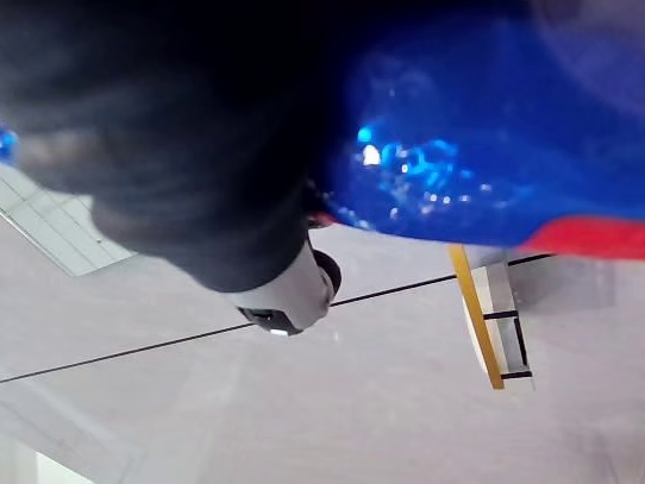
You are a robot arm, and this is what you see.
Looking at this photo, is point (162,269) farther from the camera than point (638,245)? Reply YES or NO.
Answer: YES
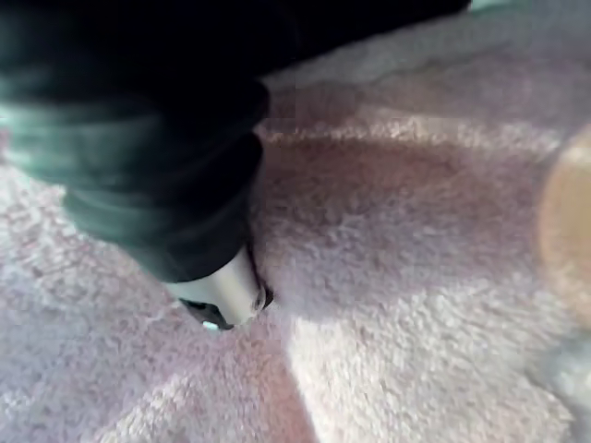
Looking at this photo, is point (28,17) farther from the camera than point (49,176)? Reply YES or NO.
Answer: NO
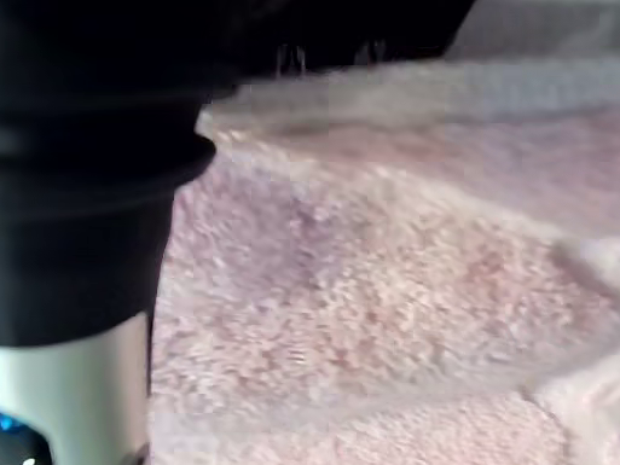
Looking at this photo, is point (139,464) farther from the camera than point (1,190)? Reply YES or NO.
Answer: YES
